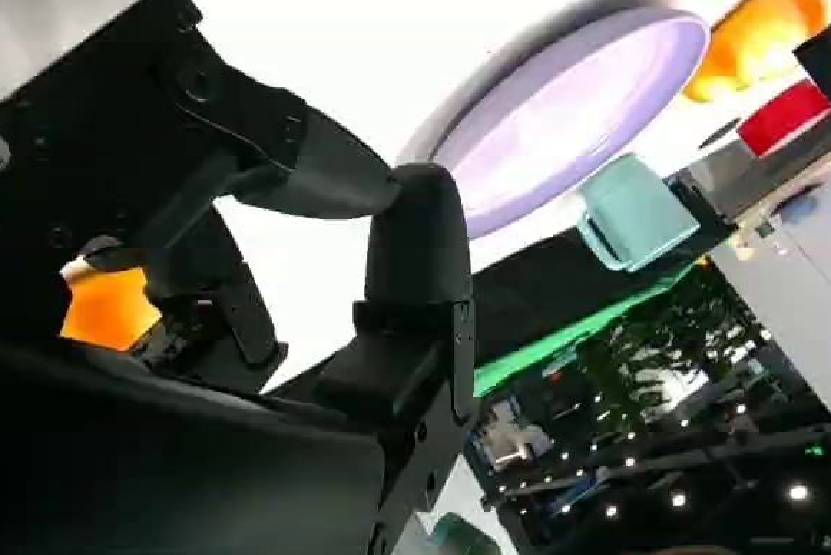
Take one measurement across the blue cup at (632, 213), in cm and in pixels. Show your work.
Physical span ≈ 9.4 cm
Edges: (589, 248), (667, 185)
Span in the image = sqrt((667 - 589)^2 + (248 - 185)^2) = 100 px
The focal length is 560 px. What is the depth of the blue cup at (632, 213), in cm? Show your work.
Depth = focal length * physical span / span in the image = 560 * 9.4 / 100 = 52.6 cm
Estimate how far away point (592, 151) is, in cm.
40.9
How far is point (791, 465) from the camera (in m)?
4.02
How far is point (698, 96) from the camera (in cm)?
39.2
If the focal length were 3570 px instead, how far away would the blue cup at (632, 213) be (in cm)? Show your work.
Depth = focal length * physical span / span in the image = 3570 * 9.4 / 100 = 335.6 cm
